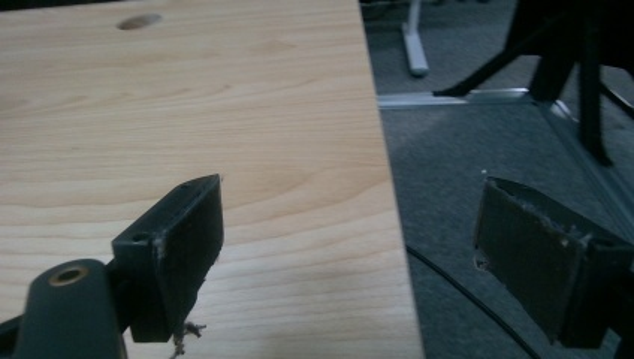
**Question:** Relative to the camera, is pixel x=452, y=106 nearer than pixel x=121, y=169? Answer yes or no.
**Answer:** no

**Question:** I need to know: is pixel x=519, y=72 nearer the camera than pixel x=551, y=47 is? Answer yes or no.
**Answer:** no

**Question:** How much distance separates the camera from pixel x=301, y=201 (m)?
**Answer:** 0.162 m

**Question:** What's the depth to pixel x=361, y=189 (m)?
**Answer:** 0.165 m

